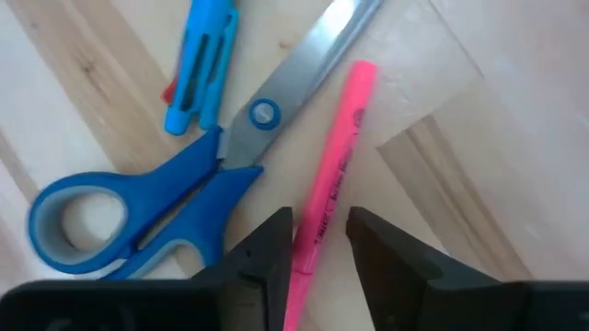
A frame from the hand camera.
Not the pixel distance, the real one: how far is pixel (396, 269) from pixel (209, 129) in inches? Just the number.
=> 3.1
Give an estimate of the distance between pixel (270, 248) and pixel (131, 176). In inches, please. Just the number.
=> 2.8
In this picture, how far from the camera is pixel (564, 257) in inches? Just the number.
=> 4.0
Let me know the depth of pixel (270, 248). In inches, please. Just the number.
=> 2.8
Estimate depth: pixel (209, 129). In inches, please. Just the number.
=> 4.3
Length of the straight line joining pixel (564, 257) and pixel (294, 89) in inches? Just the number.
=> 4.3
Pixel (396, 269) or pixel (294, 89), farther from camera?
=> pixel (294, 89)
